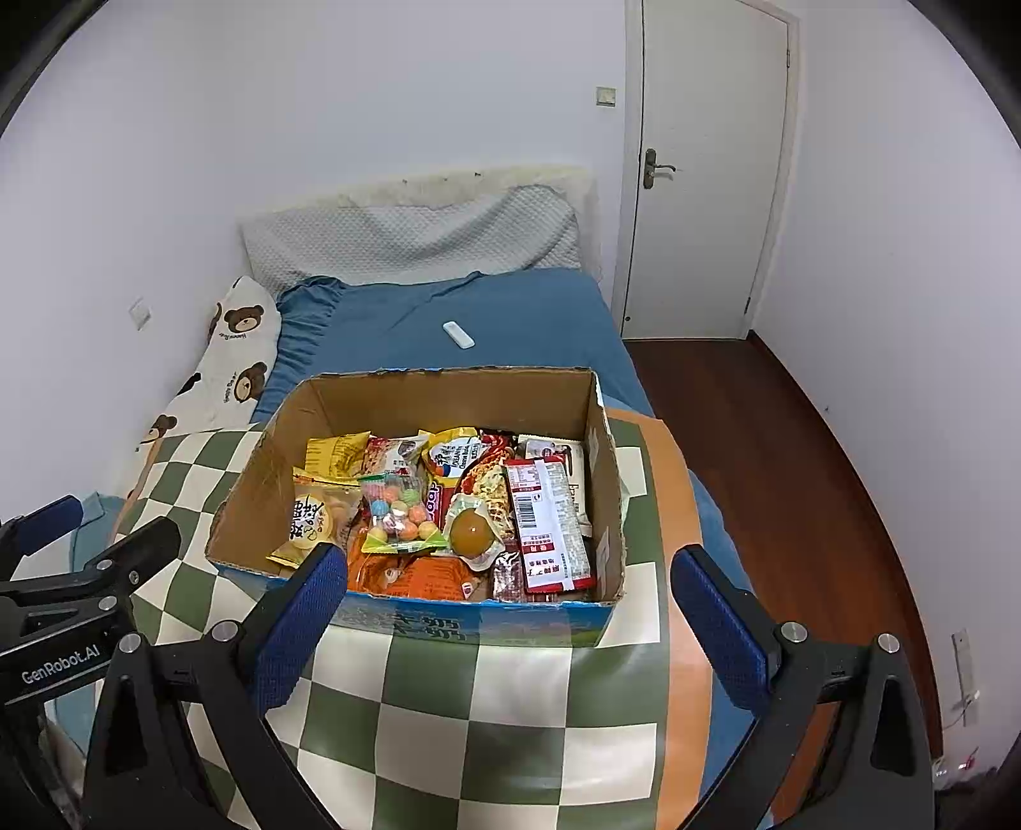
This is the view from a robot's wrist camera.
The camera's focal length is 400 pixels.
(1) If I drew a straight line from the white remote at pixel (458, 334) to the yellow bun packet at pixel (313, 518), how long would it be? No need to be exact. Say it as you would aloud.
Solution: Ninety-eight centimetres
(2) Which has the larger distance to the camera, the bear-print pillow or the yellow bun packet at pixel (313, 518)?
Solution: The bear-print pillow
(3) Does the red noodle packet at pixel (549, 524) fit in 8.8 centimetres of space side to side? (yes/no)
Solution: Yes
(4) The white remote vs the red noodle packet at pixel (549, 524), which is nearer the lens?
Solution: The red noodle packet
(5) The cardboard box — depth? No need to be exact. Say it as you would aloud.
Solution: Forty-two centimetres
(6) Which is closest to the camera between the packed brown egg and the blue sheet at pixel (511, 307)?
Solution: The packed brown egg
